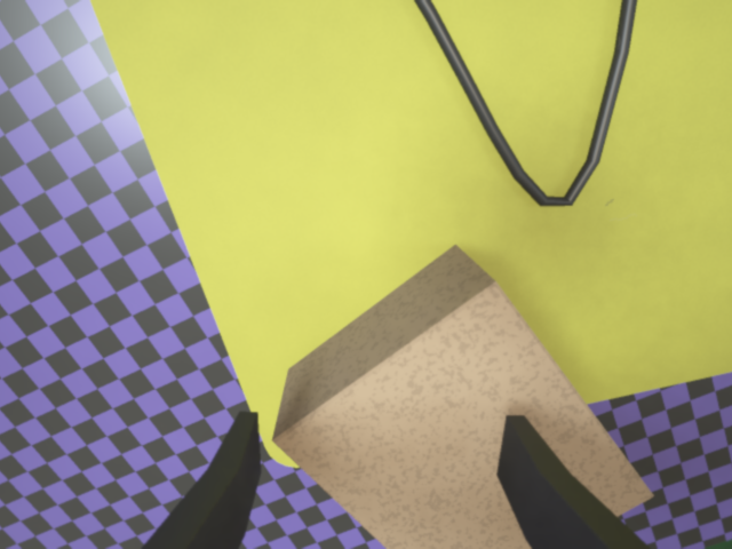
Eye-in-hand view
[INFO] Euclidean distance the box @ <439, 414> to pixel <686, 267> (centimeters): 10.4
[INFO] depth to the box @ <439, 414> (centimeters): 11.3
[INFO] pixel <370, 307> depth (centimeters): 14.5
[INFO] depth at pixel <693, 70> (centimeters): 12.7
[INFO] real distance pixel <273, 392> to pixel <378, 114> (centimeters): 10.3
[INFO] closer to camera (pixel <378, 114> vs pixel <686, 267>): pixel <378, 114>
